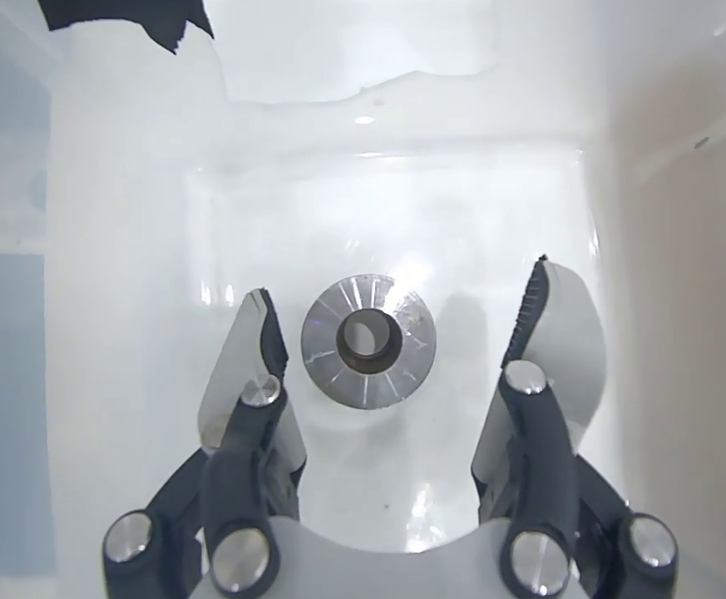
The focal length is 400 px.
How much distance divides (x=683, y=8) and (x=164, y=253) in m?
0.185

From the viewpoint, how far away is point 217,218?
0.166 m

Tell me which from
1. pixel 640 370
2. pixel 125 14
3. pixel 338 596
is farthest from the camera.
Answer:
pixel 640 370

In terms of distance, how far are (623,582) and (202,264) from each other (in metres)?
0.162

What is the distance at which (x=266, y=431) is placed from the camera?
0.272 feet

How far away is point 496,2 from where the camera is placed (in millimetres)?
91

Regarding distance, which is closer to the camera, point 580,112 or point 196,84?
point 196,84

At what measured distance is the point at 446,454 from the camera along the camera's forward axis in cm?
16.3

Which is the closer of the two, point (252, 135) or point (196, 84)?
point (196, 84)

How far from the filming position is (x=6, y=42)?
83 millimetres

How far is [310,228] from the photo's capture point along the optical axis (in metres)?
0.166

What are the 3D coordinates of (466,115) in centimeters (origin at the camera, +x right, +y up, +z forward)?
(3.7, 6.9, 14.5)

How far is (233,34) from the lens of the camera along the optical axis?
0.097 metres

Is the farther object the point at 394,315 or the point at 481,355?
the point at 481,355

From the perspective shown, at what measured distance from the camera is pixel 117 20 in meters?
0.089

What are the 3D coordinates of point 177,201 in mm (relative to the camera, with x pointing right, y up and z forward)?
(-74, 39, 162)

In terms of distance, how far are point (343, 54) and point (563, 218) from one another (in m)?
0.113

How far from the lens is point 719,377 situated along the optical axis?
4.41 inches

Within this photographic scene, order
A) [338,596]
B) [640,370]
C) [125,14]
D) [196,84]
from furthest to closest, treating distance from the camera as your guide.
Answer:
1. [640,370]
2. [196,84]
3. [125,14]
4. [338,596]

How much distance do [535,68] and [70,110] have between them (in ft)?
0.433

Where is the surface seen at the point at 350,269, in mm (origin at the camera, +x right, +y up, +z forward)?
(-7, 12, 166)

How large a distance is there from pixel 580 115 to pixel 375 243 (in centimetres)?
9.8

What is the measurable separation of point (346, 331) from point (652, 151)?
126 mm
